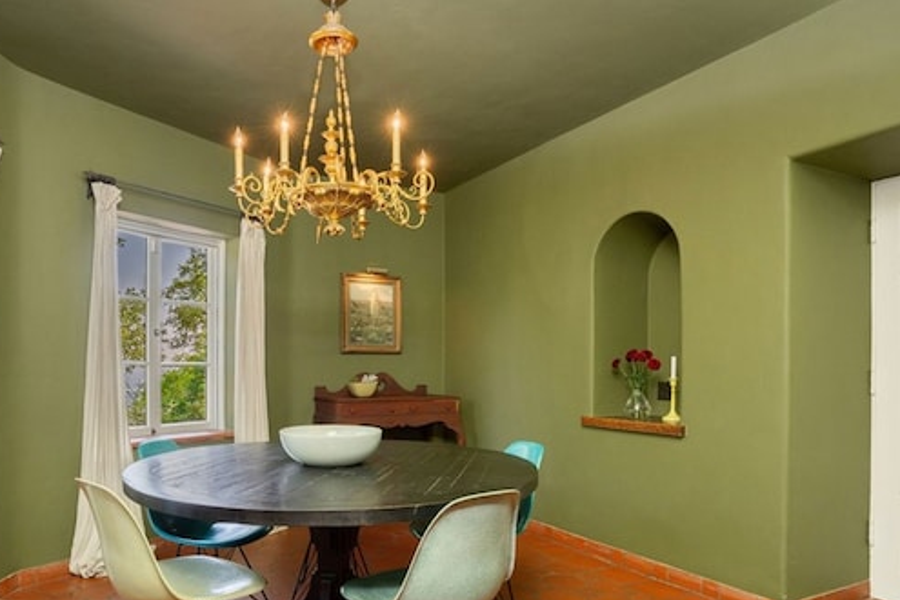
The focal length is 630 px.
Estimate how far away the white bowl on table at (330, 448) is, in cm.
235.5
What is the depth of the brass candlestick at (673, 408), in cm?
340.9
